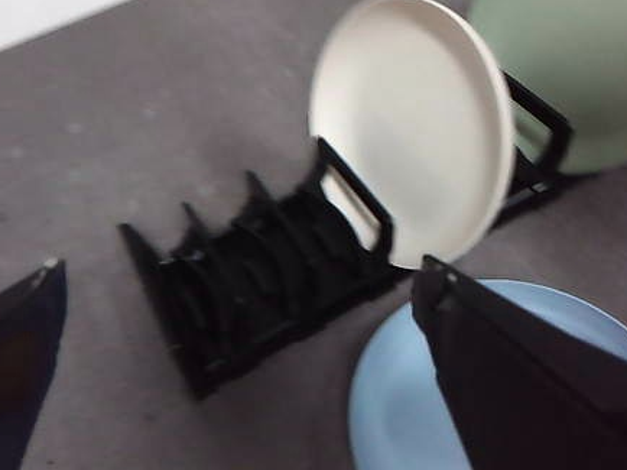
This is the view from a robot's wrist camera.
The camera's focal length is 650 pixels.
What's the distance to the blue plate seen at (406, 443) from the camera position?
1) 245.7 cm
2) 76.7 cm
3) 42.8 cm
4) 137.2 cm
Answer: 3) 42.8 cm
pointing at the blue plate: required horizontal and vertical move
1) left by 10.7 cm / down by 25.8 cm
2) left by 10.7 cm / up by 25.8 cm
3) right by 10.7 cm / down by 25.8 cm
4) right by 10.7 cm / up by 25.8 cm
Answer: 3) right by 10.7 cm / down by 25.8 cm
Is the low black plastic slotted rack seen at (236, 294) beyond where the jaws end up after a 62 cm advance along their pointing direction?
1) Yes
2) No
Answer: 2) No
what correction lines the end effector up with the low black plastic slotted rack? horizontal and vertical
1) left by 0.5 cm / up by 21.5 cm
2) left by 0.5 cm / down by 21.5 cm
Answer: 2) left by 0.5 cm / down by 21.5 cm
